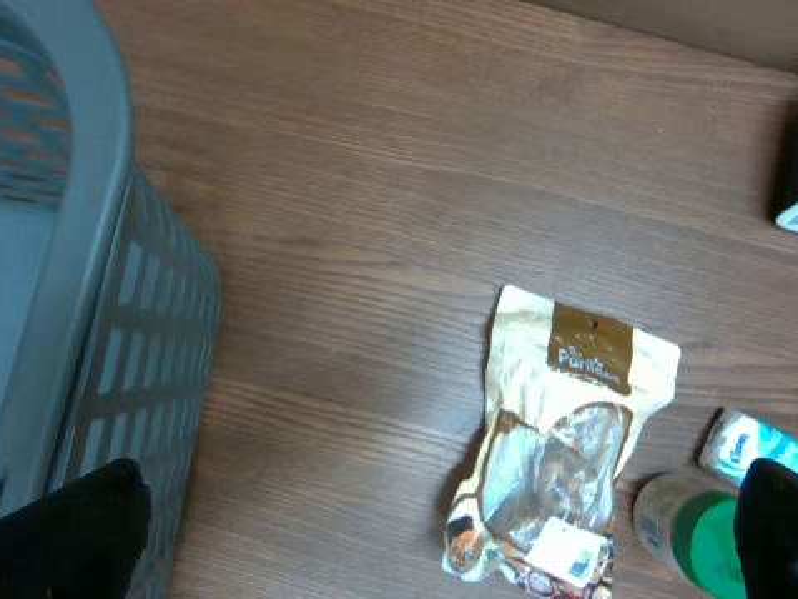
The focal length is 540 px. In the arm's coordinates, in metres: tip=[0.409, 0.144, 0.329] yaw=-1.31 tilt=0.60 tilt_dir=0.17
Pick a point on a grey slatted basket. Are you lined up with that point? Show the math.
Grey slatted basket: pixel (52, 282)
Spot straight below the gripper: (386, 405)
Offset right in the image ~ -0.099 m
Offset up in the image ~ 0.046 m
Image right, in the arm's axes = (cos(yaw), sin(yaw)) = (cos(-1.31), sin(-1.31)) = (0.258, -0.966)
Image up, in the arm's axes = (-sin(yaw), cos(yaw)) = (0.966, 0.258)
Move = offset right * image right + offset up * image up = -0.099 * (0.258, -0.966) + 0.046 * (0.966, 0.258) = (0.019, 0.108) m
Target = tip + move = (0.409, 0.144) + (0.019, 0.108) = (0.428, 0.252) m
Length of the move = sqrt(0.019**2 + 0.108**2) = 0.110 m
Lined up (within 0.02 m)? 0.110 >= 0.02, so no
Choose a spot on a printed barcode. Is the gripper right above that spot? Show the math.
Printed barcode: pixel (581, 566)
Spot straight below the gripper: (386, 405)
Offset right in the image ~ 0.142 m
Offset up in the image ~ -0.113 m
Image right, in the arm's axes = (cos(yaw), sin(yaw)) = (cos(-1.31), sin(-1.31)) = (0.258, -0.966)
Image up, in the arm's axes = (-sin(yaw), cos(yaw)) = (0.966, 0.258)
Move = offset right * image right + offset up * image up = 0.142 * (0.258, -0.966) + (-0.113) * (0.966, 0.258) = (-0.073, -0.166) m
Target = tip + move = (0.409, 0.144) + (-0.073, -0.166) = (0.336, -0.022) m
Length of the move = sqrt((-0.073)**2 + (-0.166)**2) = 0.181 m
Lined up (within 0.02 m)? 0.181 >= 0.02, so no
